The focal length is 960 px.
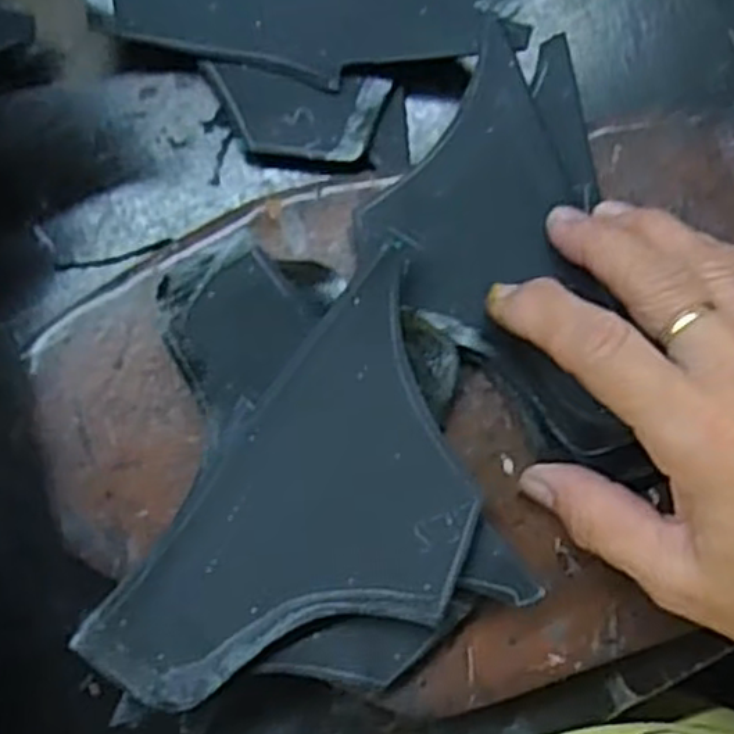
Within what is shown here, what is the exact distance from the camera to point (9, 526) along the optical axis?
33.4 centimetres

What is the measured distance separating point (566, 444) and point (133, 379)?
140 millimetres

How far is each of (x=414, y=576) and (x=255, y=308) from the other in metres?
0.095

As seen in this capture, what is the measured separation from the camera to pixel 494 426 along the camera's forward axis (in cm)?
31.3

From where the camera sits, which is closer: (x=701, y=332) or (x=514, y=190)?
(x=701, y=332)

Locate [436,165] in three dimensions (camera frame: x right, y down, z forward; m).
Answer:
(0.023, -0.066, 0.313)

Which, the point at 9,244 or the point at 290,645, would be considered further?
the point at 9,244

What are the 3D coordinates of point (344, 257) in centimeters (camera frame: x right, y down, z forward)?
(-0.7, -3.6, 32.0)

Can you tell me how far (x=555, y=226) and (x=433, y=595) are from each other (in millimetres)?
122

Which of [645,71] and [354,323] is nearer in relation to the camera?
[354,323]

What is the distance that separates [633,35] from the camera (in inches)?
13.71

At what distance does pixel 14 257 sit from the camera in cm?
33.5

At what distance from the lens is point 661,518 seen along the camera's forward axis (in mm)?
272

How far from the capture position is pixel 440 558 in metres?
0.288

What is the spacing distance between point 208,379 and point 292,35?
126 mm

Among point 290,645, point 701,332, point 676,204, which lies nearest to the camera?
point 701,332

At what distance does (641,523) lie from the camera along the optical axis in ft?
0.896

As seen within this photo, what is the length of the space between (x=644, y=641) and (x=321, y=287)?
0.156m

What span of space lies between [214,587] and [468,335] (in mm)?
110

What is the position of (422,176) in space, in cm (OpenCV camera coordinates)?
(1.9, -6.2, 31.3)

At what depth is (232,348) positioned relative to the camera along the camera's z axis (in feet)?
0.982

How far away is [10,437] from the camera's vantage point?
0.329 meters

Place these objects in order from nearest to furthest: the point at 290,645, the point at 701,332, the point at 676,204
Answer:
the point at 701,332
the point at 290,645
the point at 676,204
